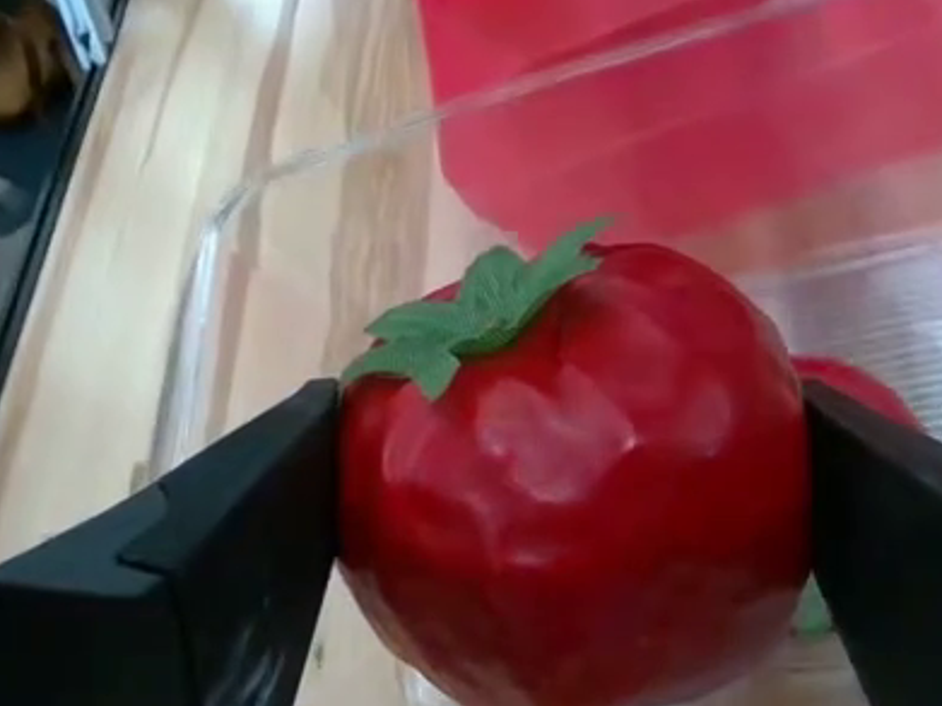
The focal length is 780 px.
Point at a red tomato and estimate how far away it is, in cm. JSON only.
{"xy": [567, 459], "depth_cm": 8.3}
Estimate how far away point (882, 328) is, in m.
0.24
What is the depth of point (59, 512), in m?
0.33
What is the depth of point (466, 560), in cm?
8.3
